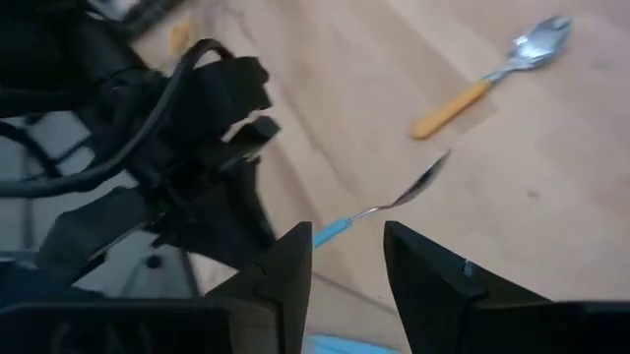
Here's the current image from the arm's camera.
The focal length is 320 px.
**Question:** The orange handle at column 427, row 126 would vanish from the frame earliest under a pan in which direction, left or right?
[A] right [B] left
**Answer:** B

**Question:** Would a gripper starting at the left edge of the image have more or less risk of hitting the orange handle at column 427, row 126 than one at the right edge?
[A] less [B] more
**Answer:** A

